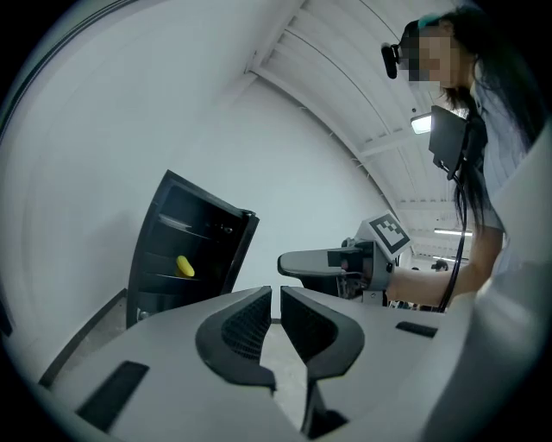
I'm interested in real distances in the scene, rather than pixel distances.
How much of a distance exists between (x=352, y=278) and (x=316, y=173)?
1.634 metres

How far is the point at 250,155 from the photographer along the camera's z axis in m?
1.212

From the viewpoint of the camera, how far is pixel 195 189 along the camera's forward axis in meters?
0.405

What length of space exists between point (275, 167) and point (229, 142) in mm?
532

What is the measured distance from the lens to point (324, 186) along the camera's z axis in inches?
64.25

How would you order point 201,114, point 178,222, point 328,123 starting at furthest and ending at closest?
point 328,123 → point 201,114 → point 178,222

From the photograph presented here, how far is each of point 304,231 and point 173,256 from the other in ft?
4.221

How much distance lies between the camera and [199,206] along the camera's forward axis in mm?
519

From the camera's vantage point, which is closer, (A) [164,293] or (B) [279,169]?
(A) [164,293]

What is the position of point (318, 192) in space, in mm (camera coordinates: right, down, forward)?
(537, -367, 1586)

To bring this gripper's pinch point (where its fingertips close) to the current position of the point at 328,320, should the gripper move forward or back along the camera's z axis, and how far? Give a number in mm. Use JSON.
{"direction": "back", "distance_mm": 54}

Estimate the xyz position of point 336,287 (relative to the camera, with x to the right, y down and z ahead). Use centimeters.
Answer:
(8.3, 9.1, 15.9)

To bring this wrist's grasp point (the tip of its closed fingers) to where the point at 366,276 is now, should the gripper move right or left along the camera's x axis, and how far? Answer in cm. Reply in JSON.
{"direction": "right", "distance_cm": 10.2}

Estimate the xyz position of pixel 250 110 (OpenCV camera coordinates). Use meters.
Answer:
(-0.286, -1.235, 1.179)

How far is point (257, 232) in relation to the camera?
50.20 inches

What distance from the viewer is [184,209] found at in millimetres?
507

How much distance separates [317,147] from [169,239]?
186.7 centimetres

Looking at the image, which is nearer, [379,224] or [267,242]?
[379,224]

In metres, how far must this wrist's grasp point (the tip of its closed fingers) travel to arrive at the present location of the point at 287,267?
0.045

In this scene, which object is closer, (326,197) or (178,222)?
(178,222)

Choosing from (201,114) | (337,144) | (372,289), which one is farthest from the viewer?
(337,144)

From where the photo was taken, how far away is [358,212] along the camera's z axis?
1983mm

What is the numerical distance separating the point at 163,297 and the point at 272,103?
84.17 inches

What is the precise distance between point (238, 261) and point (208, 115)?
1.396 metres

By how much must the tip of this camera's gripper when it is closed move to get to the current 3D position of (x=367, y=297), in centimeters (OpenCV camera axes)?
(10.3, 4.0, 1.6)

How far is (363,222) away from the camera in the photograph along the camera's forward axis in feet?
0.522

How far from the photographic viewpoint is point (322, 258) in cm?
15.4
